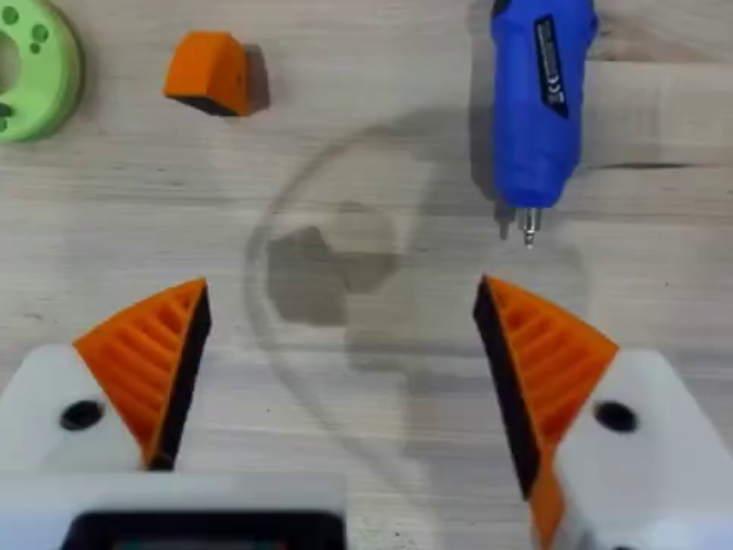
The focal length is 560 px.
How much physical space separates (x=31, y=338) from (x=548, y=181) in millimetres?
331

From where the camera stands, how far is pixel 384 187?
33.9 centimetres

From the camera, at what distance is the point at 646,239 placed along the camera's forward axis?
346mm

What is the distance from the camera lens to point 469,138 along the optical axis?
33.5 cm

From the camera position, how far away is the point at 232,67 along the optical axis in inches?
11.39

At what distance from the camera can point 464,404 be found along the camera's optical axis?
36.3 cm

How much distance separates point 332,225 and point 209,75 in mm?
121

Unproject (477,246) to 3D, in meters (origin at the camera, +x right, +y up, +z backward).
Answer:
(0.067, 0.017, -0.346)

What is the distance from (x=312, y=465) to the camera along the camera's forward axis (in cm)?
36.9

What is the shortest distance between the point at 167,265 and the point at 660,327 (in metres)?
0.309

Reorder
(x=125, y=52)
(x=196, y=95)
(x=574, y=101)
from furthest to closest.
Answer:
(x=125, y=52) > (x=574, y=101) > (x=196, y=95)

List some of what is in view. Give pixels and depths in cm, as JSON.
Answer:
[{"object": "blue screwdriver", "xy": [541, 92], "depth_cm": 28.7}]

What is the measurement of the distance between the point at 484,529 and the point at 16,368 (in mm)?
328

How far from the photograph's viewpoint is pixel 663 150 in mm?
338

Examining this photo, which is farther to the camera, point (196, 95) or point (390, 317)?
point (390, 317)

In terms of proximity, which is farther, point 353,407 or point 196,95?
point 353,407

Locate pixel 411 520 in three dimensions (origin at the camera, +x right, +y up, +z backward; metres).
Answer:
(0.030, -0.164, -0.377)

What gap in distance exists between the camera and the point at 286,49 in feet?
1.066
